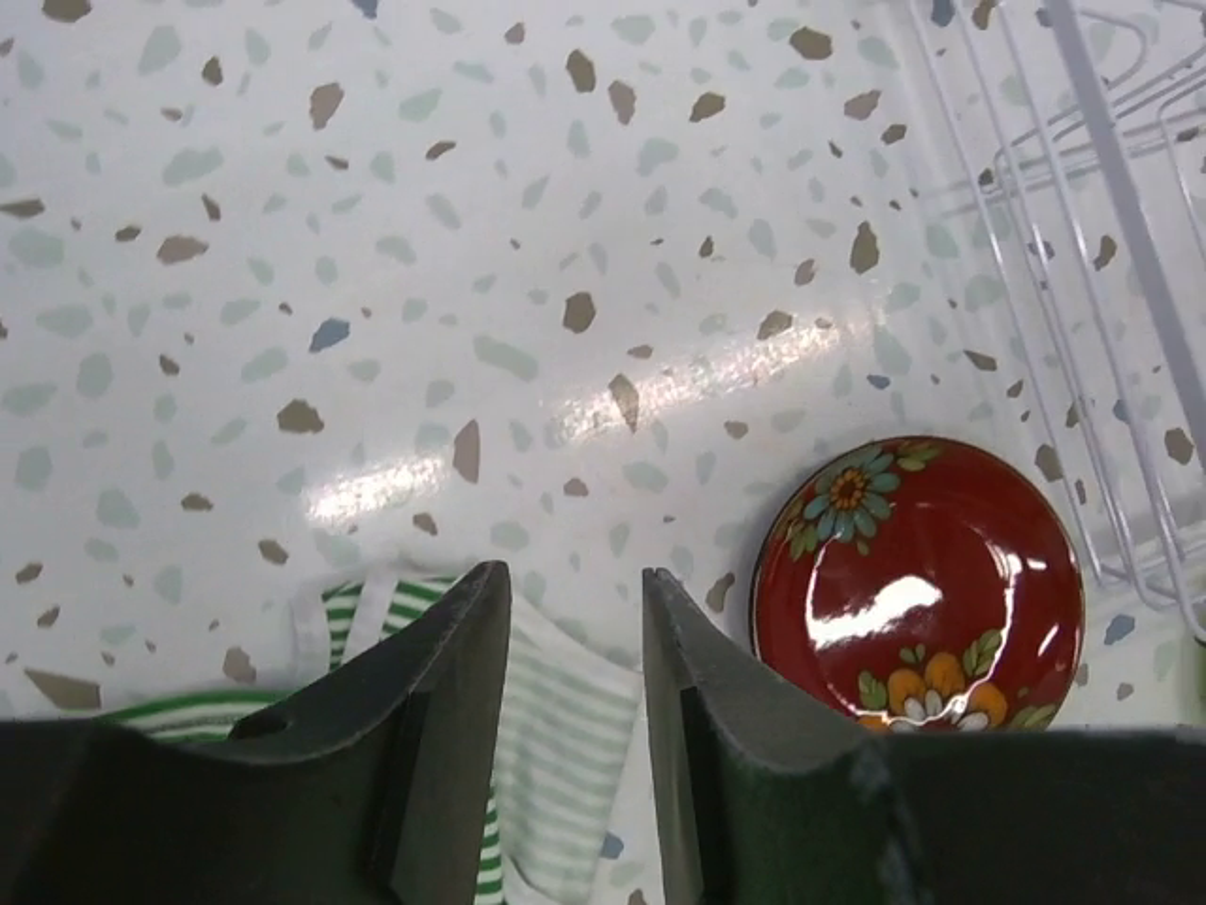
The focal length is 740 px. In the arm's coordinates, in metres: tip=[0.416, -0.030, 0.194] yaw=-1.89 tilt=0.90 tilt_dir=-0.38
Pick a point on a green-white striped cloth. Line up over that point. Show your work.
Green-white striped cloth: pixel (568, 717)
Spot straight below the gripper: (556, 537)
Error right in the picture ~ 0.006 m
Error up in the picture ~ -0.075 m
Picture right, in the arm's axes = (cos(yaw), sin(yaw)) = (cos(-1.89), sin(-1.89)) = (-0.314, -0.949)
Picture up, in the arm's axes = (-sin(yaw), cos(yaw)) = (0.949, -0.314)
Move = error right * picture right + error up * picture up = 0.006 * (-0.314, -0.949) + (-0.075) * (0.949, -0.314) = (-0.073, 0.018) m
Target = tip + move = (0.416, -0.030) + (-0.073, 0.018) = (0.343, -0.012) m
Distance to move = sqrt((-0.073)**2 + 0.018**2) = 0.075 m
Already lined up (within 0.02 m)? 0.075 >= 0.02, so no
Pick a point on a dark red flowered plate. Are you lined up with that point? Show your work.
Dark red flowered plate: pixel (918, 602)
Spot straight below the gripper: (556, 537)
Error right in the picture ~ 0.168 m
Error up in the picture ~ -0.030 m
Picture right, in the arm's axes = (cos(yaw), sin(yaw)) = (cos(-1.89), sin(-1.89)) = (-0.314, -0.949)
Picture up, in the arm's axes = (-sin(yaw), cos(yaw)) = (0.949, -0.314)
Move = error right * picture right + error up * picture up = 0.168 * (-0.314, -0.949) + (-0.030) * (0.949, -0.314) = (-0.081, -0.150) m
Target = tip + move = (0.416, -0.030) + (-0.081, -0.150) = (0.335, -0.180) m
Distance to move = sqrt((-0.081)**2 + (-0.150)**2) = 0.170 m
Lined up (within 0.02 m)? 0.170 >= 0.02, so no
